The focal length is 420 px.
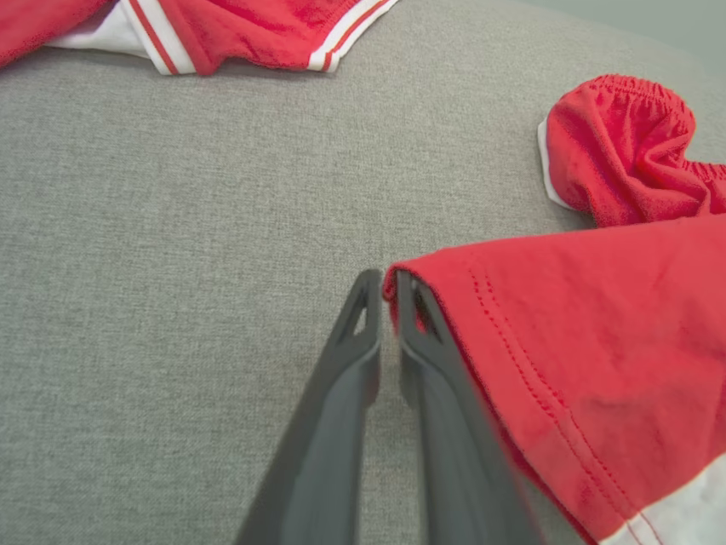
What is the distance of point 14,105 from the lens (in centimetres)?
17.6

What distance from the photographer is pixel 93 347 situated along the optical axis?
14.2 cm

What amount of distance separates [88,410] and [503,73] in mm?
279

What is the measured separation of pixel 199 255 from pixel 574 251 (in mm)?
136

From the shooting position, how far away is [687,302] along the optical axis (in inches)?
5.31

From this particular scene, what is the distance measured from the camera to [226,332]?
15.2 cm

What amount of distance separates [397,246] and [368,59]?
12.8cm

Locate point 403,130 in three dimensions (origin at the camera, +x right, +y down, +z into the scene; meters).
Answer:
(0.021, -0.073, 0.210)

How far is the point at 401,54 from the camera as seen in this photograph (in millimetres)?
246

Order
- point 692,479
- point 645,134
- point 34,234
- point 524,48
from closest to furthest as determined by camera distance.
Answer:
point 692,479 < point 34,234 < point 645,134 < point 524,48

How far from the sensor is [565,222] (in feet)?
0.67

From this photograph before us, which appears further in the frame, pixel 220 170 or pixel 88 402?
pixel 220 170

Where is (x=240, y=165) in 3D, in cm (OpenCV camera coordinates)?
(-5.3, -4.7, 18.1)

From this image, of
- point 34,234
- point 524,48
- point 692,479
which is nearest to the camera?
point 692,479

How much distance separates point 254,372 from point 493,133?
175 mm

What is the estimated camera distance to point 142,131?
7.07 inches

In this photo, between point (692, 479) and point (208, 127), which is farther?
point (208, 127)

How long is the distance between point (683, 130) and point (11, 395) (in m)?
0.30

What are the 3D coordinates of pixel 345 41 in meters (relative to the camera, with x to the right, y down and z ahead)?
(-0.009, -0.134, 0.235)

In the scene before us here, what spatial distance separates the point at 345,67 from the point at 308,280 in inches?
5.27

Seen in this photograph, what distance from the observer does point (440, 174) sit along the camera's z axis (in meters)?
0.20

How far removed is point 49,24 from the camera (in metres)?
0.18
